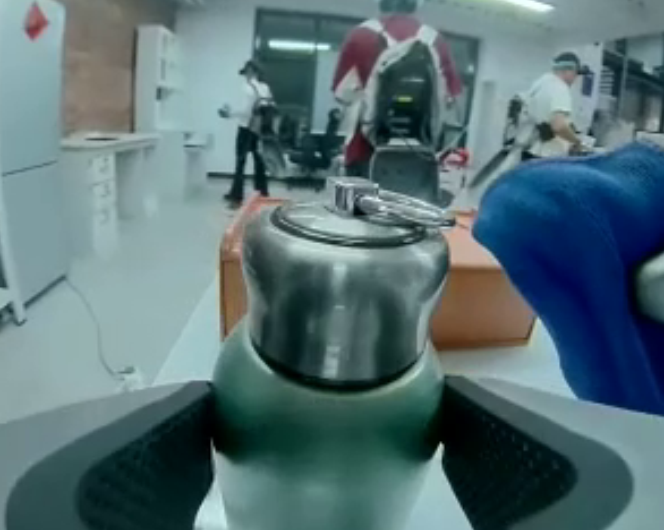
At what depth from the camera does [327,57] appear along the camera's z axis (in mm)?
4075

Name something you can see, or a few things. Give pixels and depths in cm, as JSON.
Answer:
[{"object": "bottle", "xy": [334, 352], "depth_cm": 7.1}]

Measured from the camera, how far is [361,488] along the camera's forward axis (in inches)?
3.18

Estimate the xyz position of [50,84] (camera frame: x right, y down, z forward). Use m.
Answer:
(-1.405, -0.840, 1.262)

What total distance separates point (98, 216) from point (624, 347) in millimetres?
2547

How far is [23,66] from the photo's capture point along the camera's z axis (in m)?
1.050

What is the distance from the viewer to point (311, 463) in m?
0.078

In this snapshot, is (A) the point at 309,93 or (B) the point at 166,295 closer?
(B) the point at 166,295

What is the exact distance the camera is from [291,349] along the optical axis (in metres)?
0.073

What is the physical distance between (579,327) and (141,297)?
75.88 inches

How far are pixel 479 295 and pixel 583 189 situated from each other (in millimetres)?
148

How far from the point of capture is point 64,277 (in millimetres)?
1704

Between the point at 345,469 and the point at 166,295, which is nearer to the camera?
the point at 345,469

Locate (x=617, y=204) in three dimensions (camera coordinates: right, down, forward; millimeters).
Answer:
(104, -18, 103)

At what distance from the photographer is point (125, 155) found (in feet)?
8.049

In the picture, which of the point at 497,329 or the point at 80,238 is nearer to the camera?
the point at 497,329

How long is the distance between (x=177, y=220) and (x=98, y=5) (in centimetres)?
209.8

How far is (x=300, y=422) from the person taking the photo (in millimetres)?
75
